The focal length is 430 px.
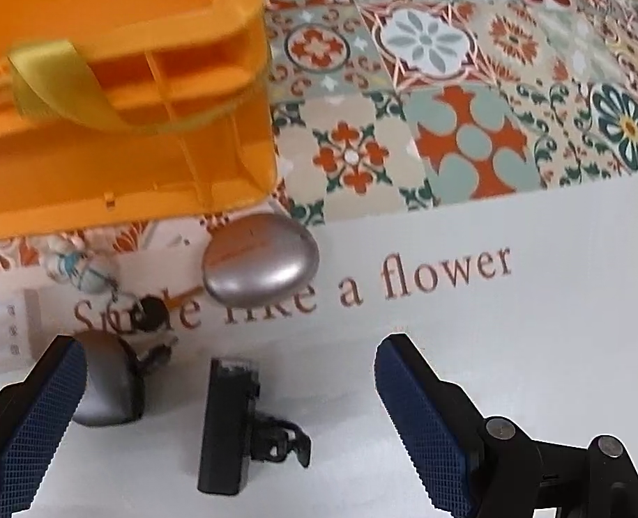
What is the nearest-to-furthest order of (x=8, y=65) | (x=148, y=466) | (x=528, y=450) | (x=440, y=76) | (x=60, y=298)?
1. (x=528, y=450)
2. (x=8, y=65)
3. (x=148, y=466)
4. (x=60, y=298)
5. (x=440, y=76)

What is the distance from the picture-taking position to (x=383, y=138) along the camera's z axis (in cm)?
27.9

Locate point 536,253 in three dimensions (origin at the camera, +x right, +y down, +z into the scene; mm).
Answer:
(147, -1, 263)

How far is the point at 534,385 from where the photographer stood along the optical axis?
237mm

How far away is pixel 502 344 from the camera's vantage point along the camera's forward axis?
0.799ft

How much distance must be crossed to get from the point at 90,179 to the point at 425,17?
30.0 cm

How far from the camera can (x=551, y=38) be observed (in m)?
0.333

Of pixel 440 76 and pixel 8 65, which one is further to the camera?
pixel 440 76

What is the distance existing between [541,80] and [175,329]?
0.345 m

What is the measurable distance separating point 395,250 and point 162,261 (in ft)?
0.454

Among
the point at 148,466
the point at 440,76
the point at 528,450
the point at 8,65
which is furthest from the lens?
the point at 440,76

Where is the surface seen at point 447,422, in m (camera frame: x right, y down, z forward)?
(0.028, 0.034, 0.083)

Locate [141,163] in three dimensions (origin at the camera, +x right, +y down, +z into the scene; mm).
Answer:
(-92, -50, 208)

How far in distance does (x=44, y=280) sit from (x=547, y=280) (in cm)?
32.6

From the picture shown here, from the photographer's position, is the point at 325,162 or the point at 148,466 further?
the point at 325,162

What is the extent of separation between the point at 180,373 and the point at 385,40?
0.931 feet

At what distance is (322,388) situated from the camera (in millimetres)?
229

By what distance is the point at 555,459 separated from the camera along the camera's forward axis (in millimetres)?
76

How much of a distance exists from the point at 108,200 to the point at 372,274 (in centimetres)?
16.3

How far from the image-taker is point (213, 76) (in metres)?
0.144

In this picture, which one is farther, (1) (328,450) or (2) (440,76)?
(2) (440,76)

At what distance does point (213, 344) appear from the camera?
23.1 cm

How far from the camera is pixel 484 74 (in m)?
0.306
